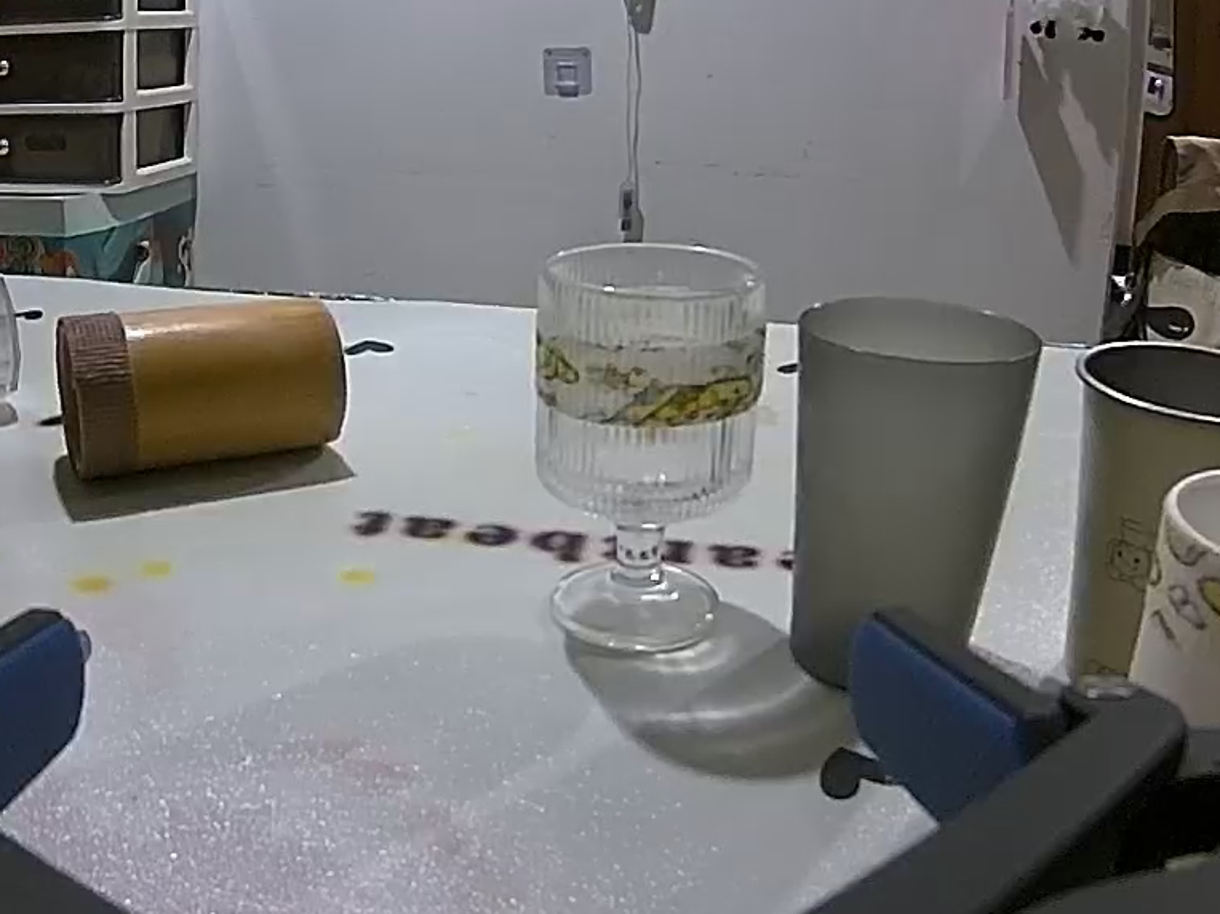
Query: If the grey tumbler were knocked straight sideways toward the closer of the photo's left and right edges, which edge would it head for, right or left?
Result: Right
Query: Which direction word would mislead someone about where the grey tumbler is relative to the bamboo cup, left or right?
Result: Left
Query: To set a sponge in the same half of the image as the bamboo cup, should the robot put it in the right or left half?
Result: Left
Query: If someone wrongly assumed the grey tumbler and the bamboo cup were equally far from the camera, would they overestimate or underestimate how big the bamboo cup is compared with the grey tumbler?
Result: Underestimate
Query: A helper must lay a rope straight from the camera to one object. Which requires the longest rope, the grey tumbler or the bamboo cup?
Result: The bamboo cup
